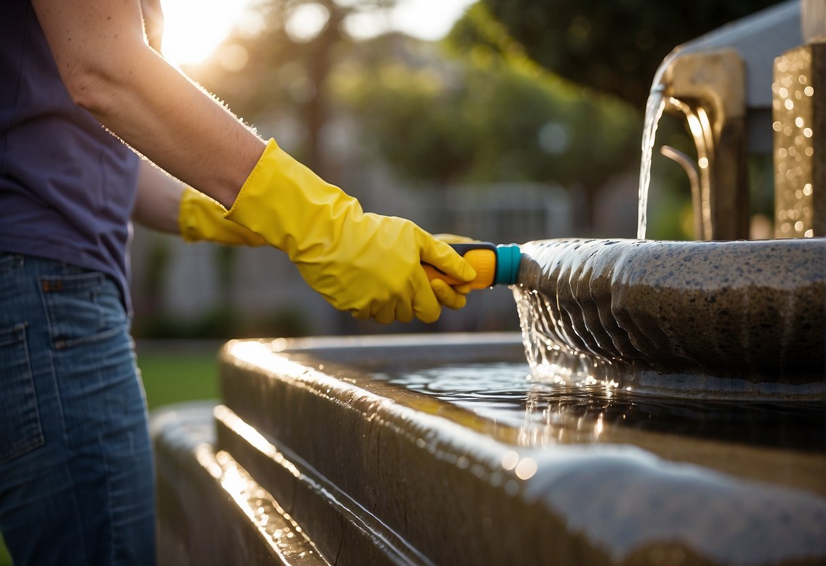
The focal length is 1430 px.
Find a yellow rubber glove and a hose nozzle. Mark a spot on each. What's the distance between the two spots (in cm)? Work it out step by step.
Yellow rubber glove: pixel (344, 243), depth ~ 140.4 cm
Hose nozzle: pixel (485, 264), depth ~ 148.2 cm
Difference across the image ~ 14.3 cm
Depth difference = 148.2 - 140.4 = 7.8 cm
Straight-line distance = sqrt(difference across the image**2 + depth difference**2) = sqrt(14.3**2 + 7.8**2) = 16.3 cm
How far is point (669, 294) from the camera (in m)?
1.25
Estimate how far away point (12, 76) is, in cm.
141.9
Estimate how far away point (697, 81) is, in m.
1.98
